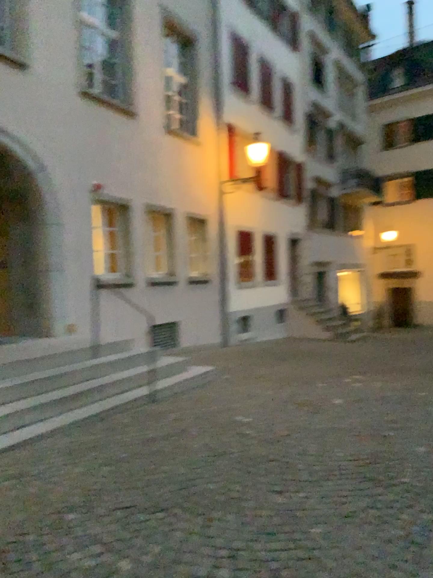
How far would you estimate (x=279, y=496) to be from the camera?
3238mm

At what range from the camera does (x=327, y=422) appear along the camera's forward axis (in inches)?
195

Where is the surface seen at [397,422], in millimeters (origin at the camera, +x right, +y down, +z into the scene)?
(1847, 1420, 4914)

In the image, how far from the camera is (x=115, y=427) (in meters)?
4.59

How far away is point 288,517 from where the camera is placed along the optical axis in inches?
116

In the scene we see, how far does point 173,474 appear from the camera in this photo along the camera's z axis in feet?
11.7

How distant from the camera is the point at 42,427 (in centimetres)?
439

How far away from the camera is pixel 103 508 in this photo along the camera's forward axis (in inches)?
118

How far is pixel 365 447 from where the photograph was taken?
423 cm

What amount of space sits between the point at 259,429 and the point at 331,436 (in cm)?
69

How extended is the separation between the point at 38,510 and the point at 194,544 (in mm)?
1012

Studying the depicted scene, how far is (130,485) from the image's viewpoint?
3338 millimetres

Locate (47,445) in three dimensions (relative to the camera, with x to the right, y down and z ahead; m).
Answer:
(-1.41, 1.36, 4.05)

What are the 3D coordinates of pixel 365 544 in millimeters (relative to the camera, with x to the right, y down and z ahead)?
(828, 1444, 2668)
